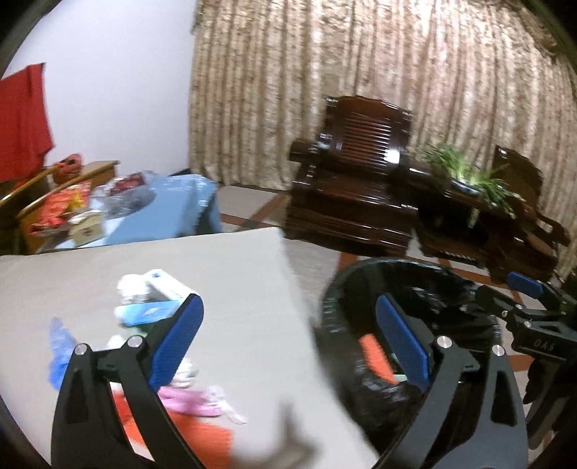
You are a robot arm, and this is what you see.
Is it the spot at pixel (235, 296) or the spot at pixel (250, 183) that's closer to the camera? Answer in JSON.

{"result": "spot at pixel (235, 296)"}

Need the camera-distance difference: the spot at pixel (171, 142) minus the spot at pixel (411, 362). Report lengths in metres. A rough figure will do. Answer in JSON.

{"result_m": 1.9}

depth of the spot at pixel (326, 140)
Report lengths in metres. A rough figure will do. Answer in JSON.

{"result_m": 1.6}

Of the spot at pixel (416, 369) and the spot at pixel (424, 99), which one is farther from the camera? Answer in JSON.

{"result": "spot at pixel (424, 99)"}

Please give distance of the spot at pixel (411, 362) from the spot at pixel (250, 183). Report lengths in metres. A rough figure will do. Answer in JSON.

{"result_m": 2.3}

